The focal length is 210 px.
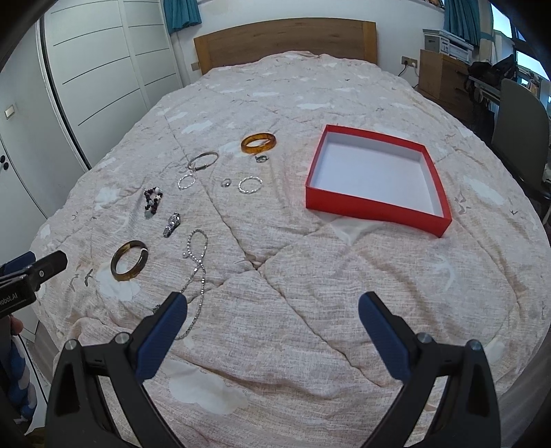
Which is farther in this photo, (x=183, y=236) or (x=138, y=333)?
(x=183, y=236)

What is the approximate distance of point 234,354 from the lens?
179mm

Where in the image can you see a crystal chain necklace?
(197, 257)

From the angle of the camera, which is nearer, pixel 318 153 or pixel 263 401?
pixel 263 401

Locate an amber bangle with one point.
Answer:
(258, 143)

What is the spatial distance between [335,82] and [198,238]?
3.267 feet

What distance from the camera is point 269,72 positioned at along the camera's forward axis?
1.011 metres

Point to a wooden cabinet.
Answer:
(444, 79)

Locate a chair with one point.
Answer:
(517, 131)

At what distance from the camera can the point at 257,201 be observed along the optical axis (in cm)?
30.5

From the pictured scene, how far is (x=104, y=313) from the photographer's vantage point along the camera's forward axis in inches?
8.91

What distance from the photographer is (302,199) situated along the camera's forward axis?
29.2 cm

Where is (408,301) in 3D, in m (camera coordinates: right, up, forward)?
(0.141, -0.072, 0.179)

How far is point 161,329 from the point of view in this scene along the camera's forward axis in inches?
2.86

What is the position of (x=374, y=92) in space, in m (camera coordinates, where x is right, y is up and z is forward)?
(0.441, 0.608, 0.693)

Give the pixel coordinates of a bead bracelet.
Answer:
(152, 202)

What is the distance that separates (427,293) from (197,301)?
0.257 meters

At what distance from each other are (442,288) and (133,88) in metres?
1.808

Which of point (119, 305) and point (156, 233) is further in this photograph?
point (156, 233)

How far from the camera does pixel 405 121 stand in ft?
1.533

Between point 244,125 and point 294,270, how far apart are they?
16.83 inches

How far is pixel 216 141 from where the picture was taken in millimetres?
458

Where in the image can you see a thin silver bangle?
[203, 159]
